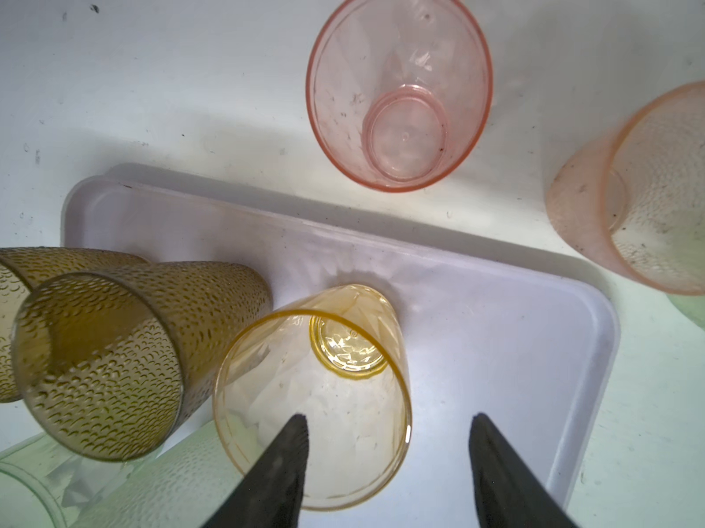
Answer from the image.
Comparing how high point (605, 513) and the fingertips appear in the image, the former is lower.
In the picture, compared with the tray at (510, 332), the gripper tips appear lower.
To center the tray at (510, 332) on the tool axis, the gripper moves 80 millimeters to the right and 41 millimeters down.
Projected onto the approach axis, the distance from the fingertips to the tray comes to 96 millimeters.
